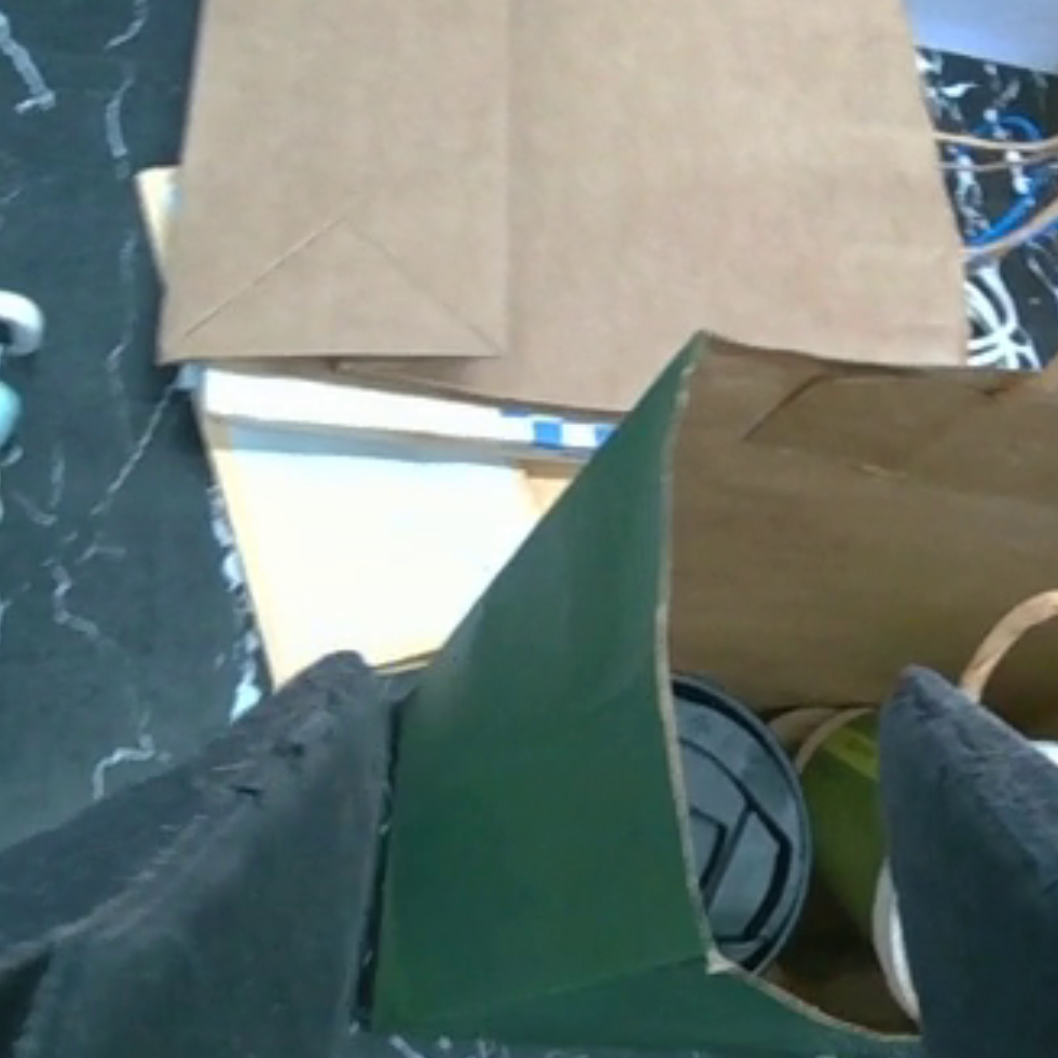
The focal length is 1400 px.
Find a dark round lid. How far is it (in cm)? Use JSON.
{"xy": [755, 855], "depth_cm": 35.5}
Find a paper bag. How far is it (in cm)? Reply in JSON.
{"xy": [820, 512], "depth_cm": 33.3}
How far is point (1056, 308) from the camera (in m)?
0.67
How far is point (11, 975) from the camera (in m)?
0.07
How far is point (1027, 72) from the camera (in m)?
0.74
